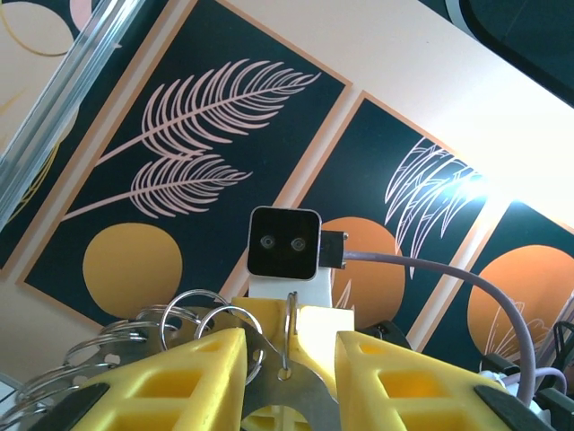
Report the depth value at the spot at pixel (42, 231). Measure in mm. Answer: 628
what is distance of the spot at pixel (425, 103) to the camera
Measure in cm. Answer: 67
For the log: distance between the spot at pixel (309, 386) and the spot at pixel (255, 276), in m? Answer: 0.10
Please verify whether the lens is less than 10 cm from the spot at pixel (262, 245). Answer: no
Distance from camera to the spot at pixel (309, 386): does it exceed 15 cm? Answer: no
